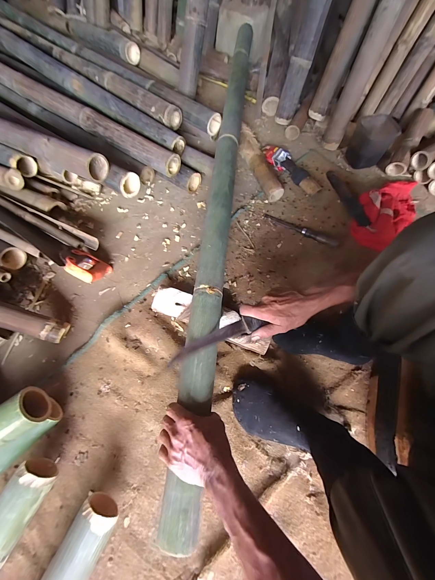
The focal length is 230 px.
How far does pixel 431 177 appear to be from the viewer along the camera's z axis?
742mm

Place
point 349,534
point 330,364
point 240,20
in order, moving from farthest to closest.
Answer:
point 240,20, point 330,364, point 349,534

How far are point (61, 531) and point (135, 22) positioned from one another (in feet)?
6.45

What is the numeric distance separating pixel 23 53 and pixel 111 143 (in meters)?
0.63

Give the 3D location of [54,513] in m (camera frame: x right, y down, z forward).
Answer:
(-0.313, 0.429, 0.445)

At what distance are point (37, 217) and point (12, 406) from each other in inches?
19.27

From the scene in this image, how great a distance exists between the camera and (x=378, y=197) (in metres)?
0.68

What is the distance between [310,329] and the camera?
538 millimetres

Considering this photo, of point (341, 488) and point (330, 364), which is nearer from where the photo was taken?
point (341, 488)

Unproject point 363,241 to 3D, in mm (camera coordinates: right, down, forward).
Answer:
(427, -141, 678)

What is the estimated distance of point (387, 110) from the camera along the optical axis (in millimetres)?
852

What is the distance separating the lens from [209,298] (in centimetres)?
50.6

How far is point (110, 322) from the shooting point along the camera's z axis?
22.40 inches

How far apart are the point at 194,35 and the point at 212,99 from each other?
0.28 meters

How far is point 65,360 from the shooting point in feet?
1.85

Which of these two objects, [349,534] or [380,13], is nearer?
[349,534]

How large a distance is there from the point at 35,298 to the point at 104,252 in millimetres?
217

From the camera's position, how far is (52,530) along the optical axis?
17.09 inches

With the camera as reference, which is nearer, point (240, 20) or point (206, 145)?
point (206, 145)

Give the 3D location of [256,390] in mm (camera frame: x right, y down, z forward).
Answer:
(84, 218, 500)

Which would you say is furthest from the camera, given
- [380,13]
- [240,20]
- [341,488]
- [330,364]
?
[240,20]

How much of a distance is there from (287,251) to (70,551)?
758 mm

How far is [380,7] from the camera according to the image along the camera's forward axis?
24.26 inches
